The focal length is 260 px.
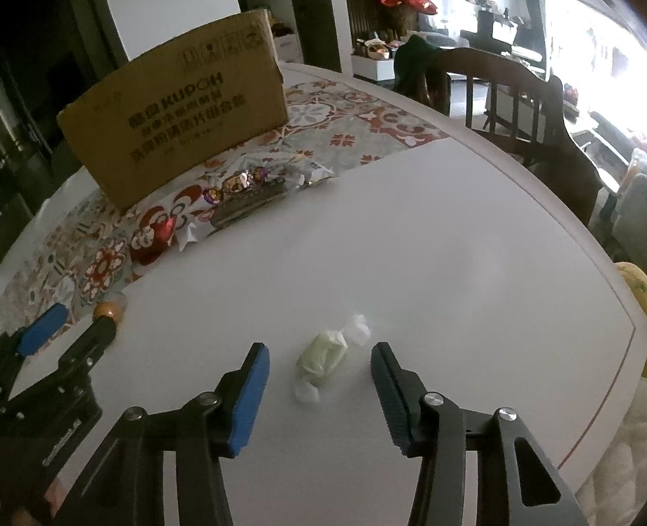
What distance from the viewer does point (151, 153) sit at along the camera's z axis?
8.40 inches

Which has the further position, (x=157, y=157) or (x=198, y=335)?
(x=157, y=157)

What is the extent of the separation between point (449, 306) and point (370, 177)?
4.74 inches

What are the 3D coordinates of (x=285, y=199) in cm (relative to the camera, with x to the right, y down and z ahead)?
(-3.0, -4.9, 19.9)

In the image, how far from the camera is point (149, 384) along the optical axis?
0.414ft

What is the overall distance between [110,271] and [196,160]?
0.490 feet

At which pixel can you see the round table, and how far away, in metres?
(444, 248), 0.156 metres

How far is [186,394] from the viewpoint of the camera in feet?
0.400

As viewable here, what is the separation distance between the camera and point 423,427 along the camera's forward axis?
60 mm

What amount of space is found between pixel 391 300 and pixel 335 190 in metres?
0.099

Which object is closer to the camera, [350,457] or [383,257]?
[350,457]

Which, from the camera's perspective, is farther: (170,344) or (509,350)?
(170,344)

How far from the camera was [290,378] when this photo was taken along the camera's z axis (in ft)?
0.407

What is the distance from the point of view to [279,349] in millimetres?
134

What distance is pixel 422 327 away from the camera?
130mm

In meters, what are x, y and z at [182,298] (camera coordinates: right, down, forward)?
(-0.096, 0.023, 0.160)

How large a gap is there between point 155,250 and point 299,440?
0.568 feet

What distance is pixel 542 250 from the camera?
0.145 meters
